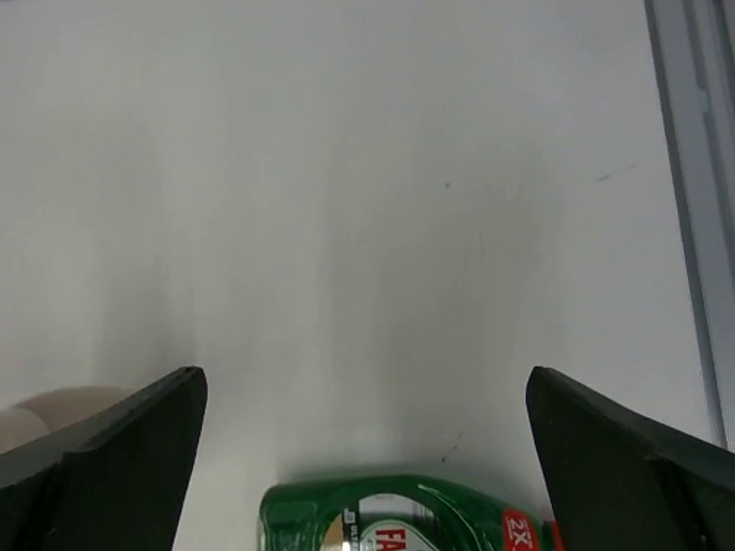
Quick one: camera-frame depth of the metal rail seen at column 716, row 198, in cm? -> around 41.5 cm
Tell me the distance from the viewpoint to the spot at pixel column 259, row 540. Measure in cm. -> around 35.4 cm
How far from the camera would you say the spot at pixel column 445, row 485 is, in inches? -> around 14.0 in
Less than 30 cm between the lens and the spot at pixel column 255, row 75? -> no
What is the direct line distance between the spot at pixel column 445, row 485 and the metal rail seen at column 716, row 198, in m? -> around 0.285 m
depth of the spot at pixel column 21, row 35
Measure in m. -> around 0.513 m
